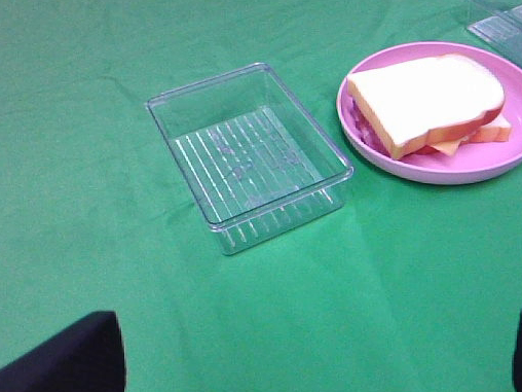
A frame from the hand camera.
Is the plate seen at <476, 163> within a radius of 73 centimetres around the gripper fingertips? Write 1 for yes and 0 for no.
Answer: 1
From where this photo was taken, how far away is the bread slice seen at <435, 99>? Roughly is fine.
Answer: 51 centimetres
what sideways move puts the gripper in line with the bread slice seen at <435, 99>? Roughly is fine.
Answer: 12 centimetres right
